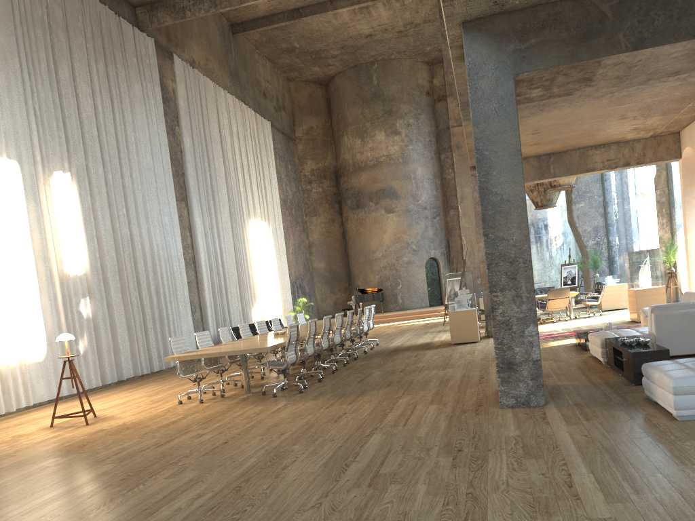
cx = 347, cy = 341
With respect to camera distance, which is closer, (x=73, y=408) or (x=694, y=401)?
(x=694, y=401)

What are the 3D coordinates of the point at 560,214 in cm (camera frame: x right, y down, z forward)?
(940, -560, 2627)

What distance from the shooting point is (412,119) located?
27018 mm

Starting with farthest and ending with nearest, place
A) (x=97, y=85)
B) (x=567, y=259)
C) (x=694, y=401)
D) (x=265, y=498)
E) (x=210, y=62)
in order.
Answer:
1. (x=567, y=259)
2. (x=210, y=62)
3. (x=97, y=85)
4. (x=694, y=401)
5. (x=265, y=498)

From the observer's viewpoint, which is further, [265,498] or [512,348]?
[512,348]

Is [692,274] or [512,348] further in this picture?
[692,274]

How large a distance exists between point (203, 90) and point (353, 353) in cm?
1110

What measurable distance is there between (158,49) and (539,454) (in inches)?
640

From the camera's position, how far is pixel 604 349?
803 centimetres

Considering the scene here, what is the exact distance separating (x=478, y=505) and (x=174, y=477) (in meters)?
2.66

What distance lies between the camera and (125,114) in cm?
1414

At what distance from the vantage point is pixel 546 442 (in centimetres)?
471

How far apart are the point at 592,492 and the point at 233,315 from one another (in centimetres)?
1637

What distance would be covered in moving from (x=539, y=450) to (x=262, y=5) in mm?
20666

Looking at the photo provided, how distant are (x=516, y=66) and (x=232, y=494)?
472 centimetres

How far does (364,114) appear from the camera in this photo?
1064 inches

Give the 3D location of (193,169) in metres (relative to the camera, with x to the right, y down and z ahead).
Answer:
(-4.46, -4.97, 17.32)

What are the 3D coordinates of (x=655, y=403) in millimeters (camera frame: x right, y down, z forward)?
(2872, 580, 5565)

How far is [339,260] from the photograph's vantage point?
95.8 ft

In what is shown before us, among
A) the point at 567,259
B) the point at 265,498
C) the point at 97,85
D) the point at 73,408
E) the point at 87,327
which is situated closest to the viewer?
the point at 265,498

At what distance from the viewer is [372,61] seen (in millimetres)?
26645

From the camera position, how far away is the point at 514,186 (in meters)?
5.87

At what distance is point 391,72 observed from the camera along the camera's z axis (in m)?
26.7
